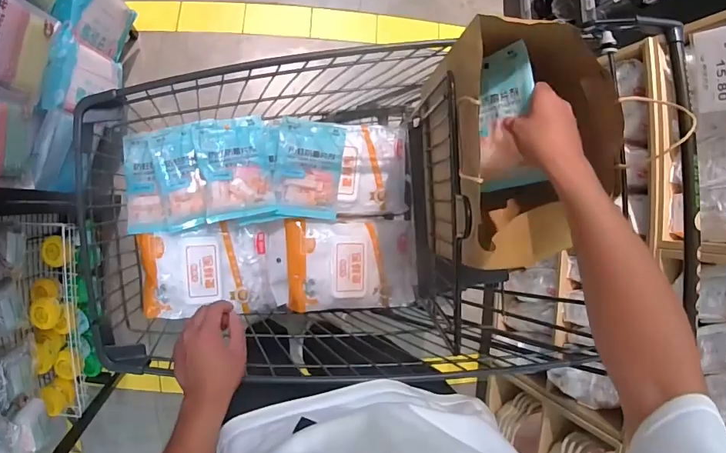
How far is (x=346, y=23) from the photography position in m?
1.291

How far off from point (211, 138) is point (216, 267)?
211 mm

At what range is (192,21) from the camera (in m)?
1.195

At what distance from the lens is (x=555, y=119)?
43.8 cm

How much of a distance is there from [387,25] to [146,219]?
940 millimetres

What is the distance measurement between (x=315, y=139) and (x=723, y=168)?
698 millimetres

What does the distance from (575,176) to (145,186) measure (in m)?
0.633

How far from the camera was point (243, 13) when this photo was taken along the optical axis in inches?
48.61

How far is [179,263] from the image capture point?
28.89 inches

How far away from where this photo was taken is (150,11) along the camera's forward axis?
116.6cm

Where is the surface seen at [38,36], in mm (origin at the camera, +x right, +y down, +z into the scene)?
(-545, -301, 600)

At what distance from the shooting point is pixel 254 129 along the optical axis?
770 millimetres

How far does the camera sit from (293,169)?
0.793 meters

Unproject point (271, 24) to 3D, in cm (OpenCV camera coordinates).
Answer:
(-26.7, -56.8, 124.0)

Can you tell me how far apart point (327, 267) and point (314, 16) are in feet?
2.673

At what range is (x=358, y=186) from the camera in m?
0.852

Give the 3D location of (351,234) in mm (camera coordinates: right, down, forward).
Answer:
(-21, 15, 844)

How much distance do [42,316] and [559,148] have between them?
0.945 meters
